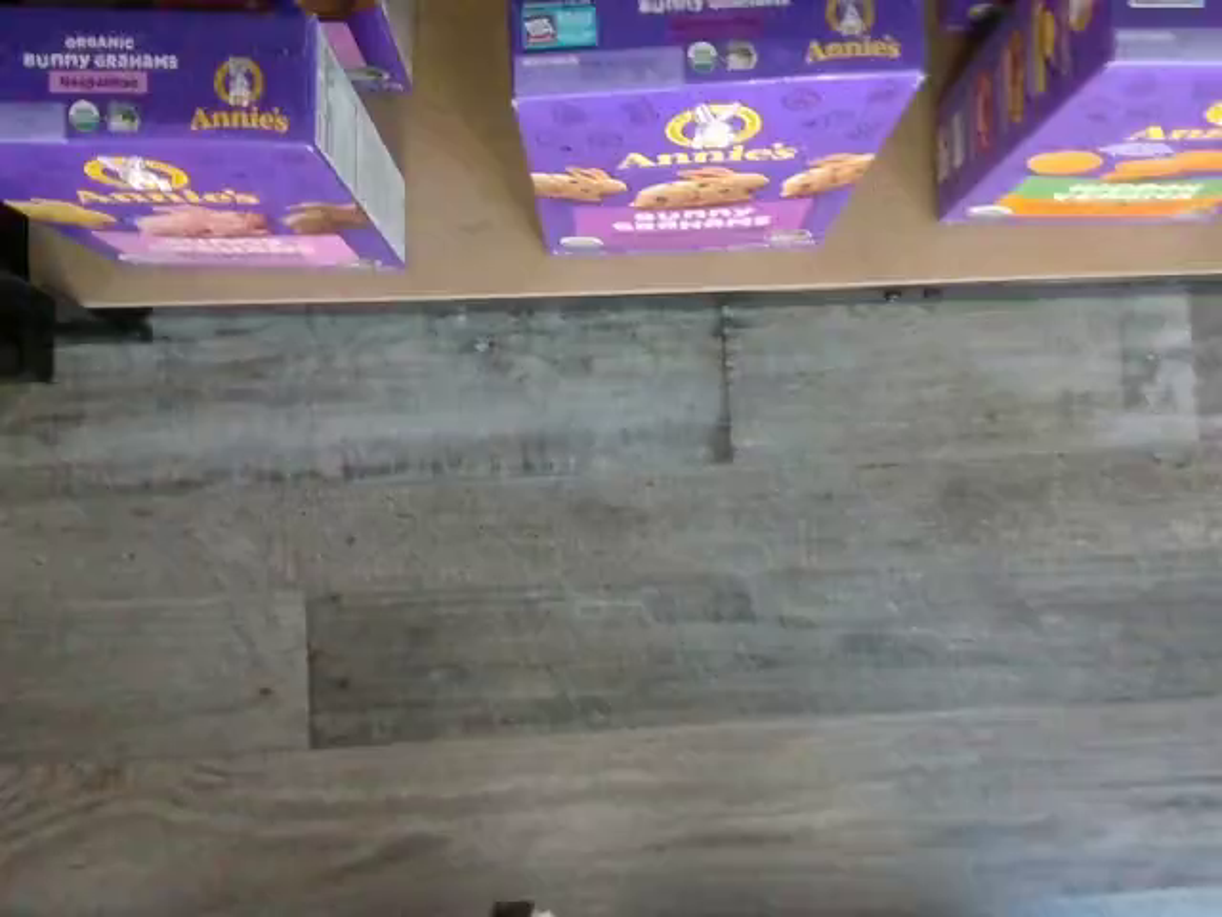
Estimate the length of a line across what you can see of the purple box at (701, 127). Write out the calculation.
Physical span ≈ 13.8 cm
Edge pixels: (520, 127), (892, 127)
Span in pixels = 892 - 520 = 372 px
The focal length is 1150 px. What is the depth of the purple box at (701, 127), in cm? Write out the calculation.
Depth = focal length * physical span / span in pixels = 1150 * 13.8 / 372 = 42.7 cm
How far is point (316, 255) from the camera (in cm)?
53.5
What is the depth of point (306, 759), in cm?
62.9
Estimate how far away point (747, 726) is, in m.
0.632
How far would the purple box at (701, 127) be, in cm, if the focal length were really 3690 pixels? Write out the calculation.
Depth = focal length * physical span / span in pixels = 3690 * 13.8 / 372 = 136.9 cm
